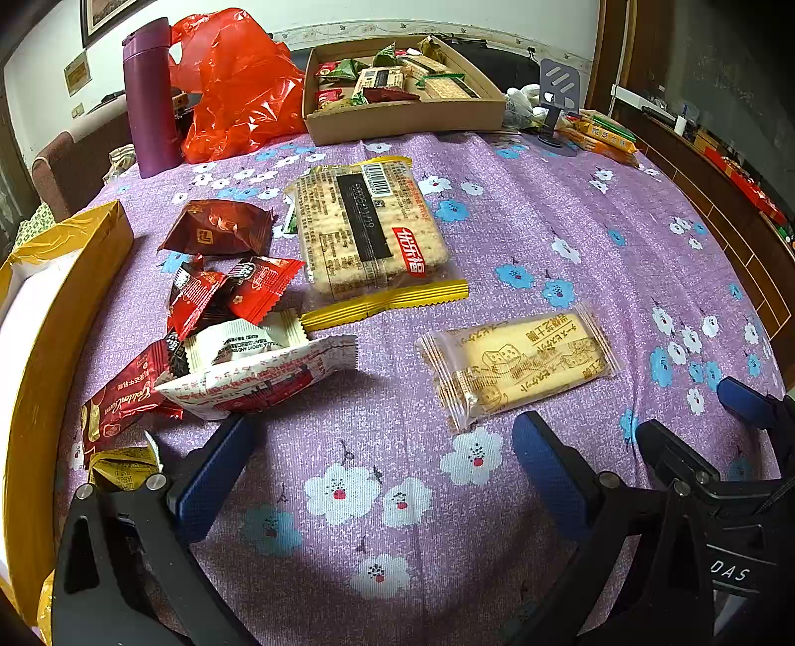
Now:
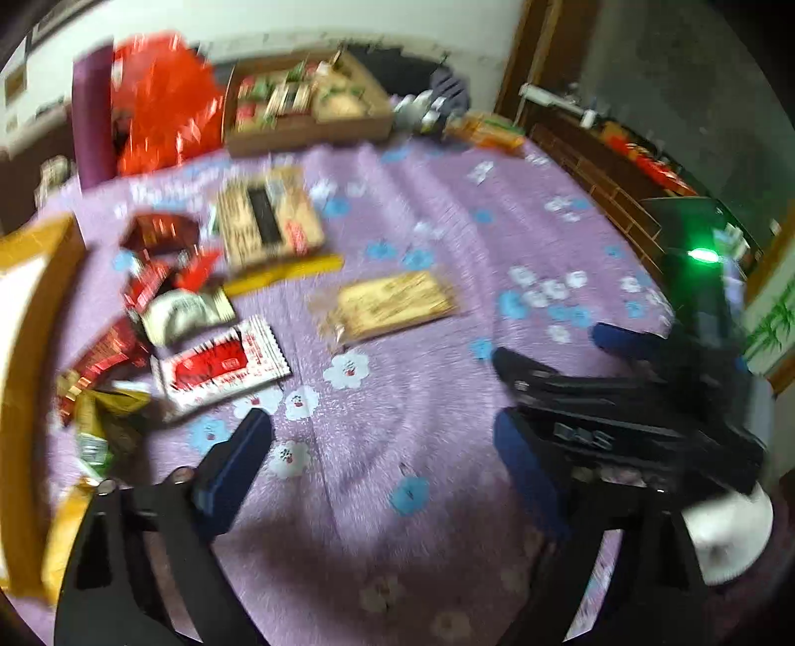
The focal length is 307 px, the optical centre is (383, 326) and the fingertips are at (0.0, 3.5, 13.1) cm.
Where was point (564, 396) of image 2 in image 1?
[729, 523]
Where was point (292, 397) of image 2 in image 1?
[394, 494]
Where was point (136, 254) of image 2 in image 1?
[186, 256]
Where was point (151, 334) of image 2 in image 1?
[194, 375]
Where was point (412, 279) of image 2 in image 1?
[561, 325]
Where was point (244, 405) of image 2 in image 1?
[322, 497]
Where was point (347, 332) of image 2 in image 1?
[482, 403]
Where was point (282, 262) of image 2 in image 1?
[387, 285]
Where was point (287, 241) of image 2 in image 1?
[395, 254]
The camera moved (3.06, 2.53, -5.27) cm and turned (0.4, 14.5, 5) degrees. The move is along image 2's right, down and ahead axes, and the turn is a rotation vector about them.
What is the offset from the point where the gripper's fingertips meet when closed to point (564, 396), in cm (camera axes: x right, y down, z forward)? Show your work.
Same point in image 1: (729, 523)
Lens distortion: too large to triangulate
Depth by eye ≈ 11.3 cm
Right of the camera ≈ 7.8 cm
Down from the camera ≈ 3.0 cm
Offset = (right, down, depth) - fingertips = (7.8, 3.0, 11.3) - (0.0, 3.5, 13.1) = (7.8, -0.5, -1.8) cm
Is that point where the fingertips would close? no
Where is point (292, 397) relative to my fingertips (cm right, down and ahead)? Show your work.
Same point in image 1: (394, 494)
Lens distortion: too large to triangulate
Depth by eye ≈ 15.0 cm
Right of the camera ≈ -4.7 cm
Down from the camera ≈ 3.6 cm
Offset = (right, down, depth) - fingertips = (-4.7, 3.6, 15.0) - (0.0, 3.5, 13.1) = (-4.7, 0.1, 1.9) cm
Is that point where the fingertips would close? no
